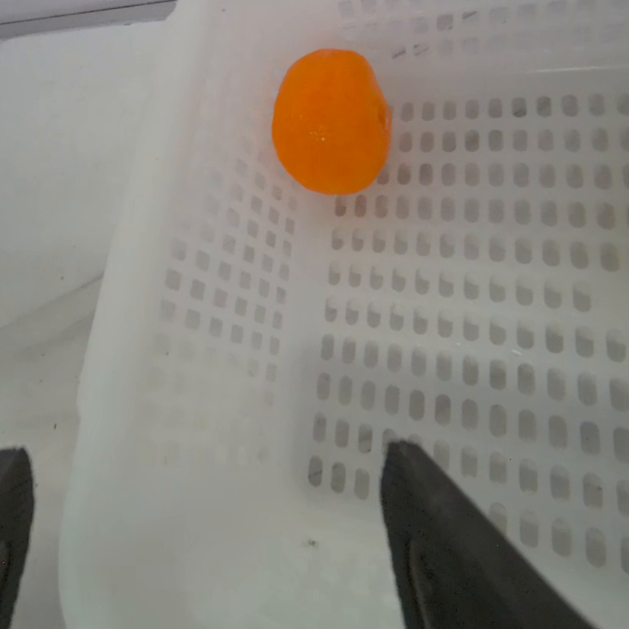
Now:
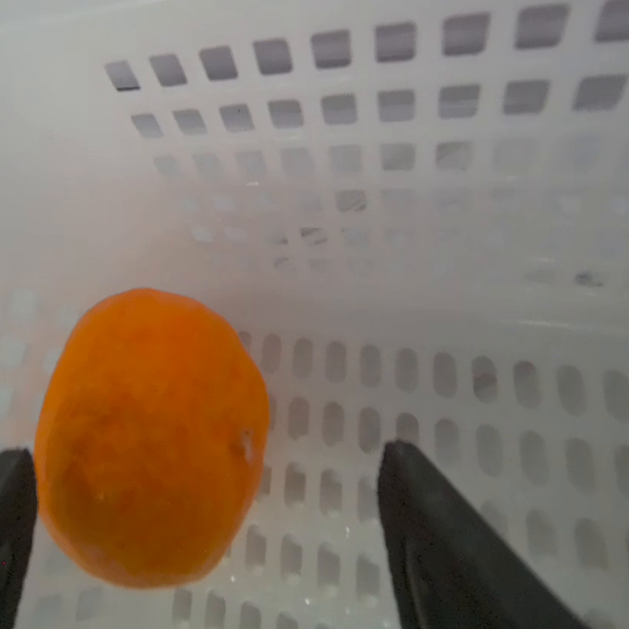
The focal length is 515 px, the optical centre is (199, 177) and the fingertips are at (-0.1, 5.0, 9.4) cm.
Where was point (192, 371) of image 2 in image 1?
[360, 74]
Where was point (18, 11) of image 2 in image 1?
out of view
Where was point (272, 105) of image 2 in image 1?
out of view
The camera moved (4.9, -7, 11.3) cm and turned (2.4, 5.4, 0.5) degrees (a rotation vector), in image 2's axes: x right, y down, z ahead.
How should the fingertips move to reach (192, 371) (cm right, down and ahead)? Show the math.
In image 1: (360, 74)
Lens distortion: small, but non-square pixels can throw off triangulation
Depth by eye ≈ 10.8 cm
Right of the camera ≈ -0.2 cm
Down from the camera ≈ 3.8 cm
Offset = (right, down, depth) - fingertips = (-0.2, 3.8, 10.8) - (-0.1, 5.0, 9.4) = (-0.1, -1.2, 1.4) cm
Would closing now pinch that exact spot? no
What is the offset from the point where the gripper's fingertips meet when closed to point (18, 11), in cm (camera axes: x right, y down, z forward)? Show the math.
In image 1: out of view, so can't triangulate
Depth by eye ≈ 10.1 cm
Right of the camera ≈ -3.6 cm
Down from the camera ≈ -3.1 cm
Offset = (right, down, depth) - fingertips = (-3.6, -3.1, 10.1) - (-0.1, 5.0, 9.4) = (-3.5, -8.1, 0.7) cm
Would closing now pinch that exact spot? no
